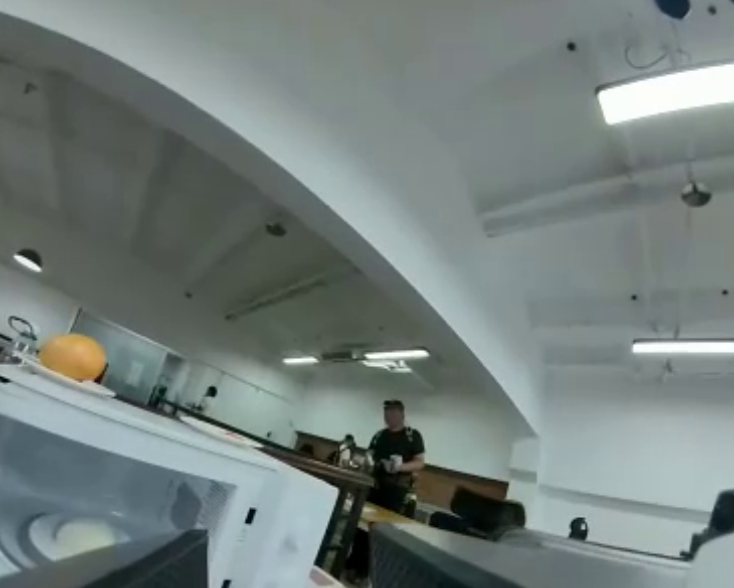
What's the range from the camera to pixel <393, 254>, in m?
1.91 metres

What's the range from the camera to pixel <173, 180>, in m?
3.21 metres

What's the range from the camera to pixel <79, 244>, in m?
4.14 metres

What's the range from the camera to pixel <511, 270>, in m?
3.63 metres

